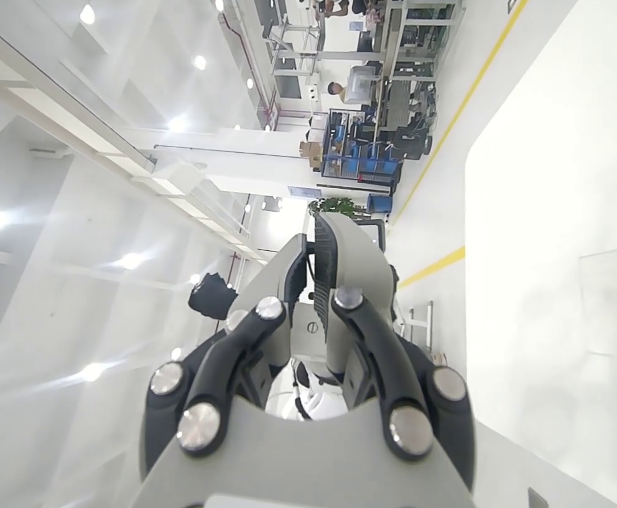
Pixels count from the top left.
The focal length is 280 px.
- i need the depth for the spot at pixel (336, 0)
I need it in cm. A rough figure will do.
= 303
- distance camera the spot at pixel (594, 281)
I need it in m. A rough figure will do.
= 0.31
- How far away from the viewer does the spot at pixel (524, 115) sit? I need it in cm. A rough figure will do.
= 47
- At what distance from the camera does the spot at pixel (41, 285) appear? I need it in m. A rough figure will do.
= 4.12
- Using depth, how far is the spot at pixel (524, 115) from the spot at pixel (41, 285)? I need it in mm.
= 5689
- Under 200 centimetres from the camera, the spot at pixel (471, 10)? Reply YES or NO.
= NO
